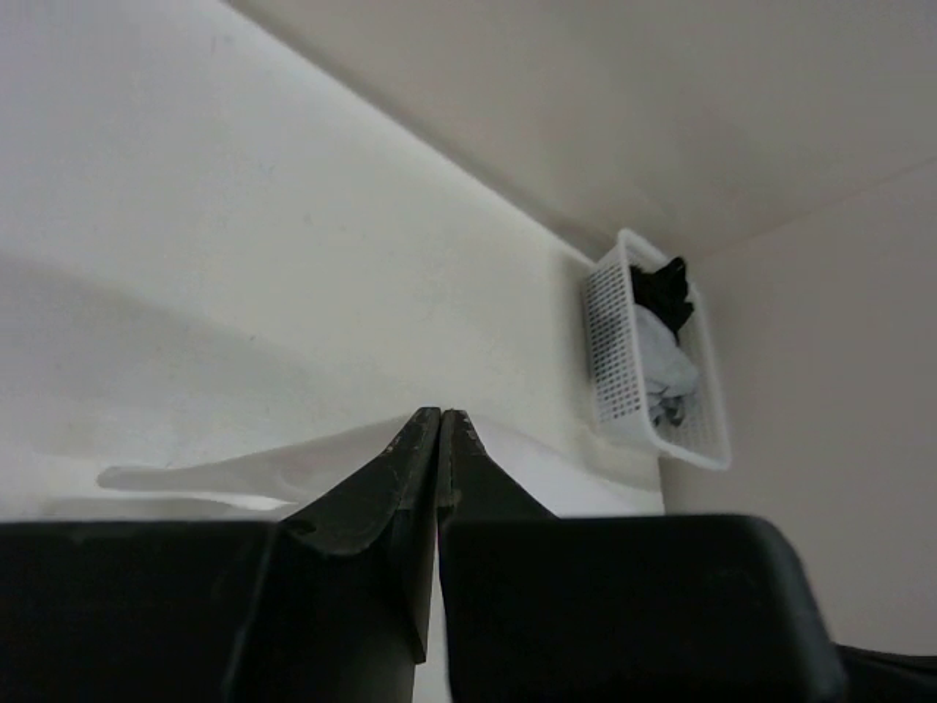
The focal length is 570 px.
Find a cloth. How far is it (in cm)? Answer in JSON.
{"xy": [671, 377], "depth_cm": 86.9}
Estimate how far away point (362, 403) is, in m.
0.56
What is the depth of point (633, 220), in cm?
93.3
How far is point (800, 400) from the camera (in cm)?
85.1
